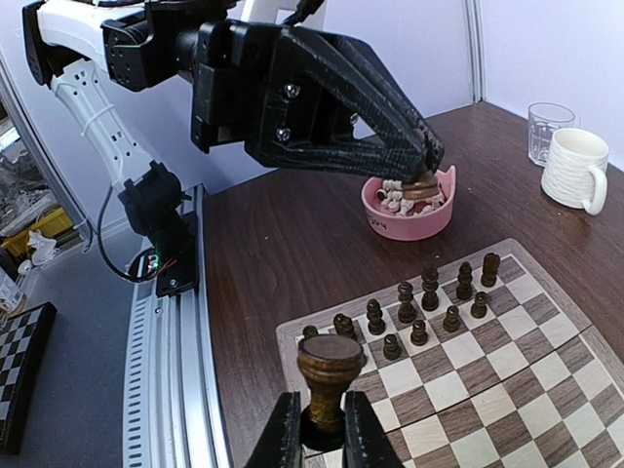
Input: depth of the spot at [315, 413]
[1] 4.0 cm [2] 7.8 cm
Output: 2
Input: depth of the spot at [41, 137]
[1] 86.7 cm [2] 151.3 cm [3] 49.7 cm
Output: 3
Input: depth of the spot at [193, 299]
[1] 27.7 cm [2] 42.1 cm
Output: 2
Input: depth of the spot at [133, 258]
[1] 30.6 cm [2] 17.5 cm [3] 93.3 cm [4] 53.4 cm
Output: 4
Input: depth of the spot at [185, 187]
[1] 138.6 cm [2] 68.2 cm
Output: 2
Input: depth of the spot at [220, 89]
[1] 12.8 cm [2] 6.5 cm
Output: 1
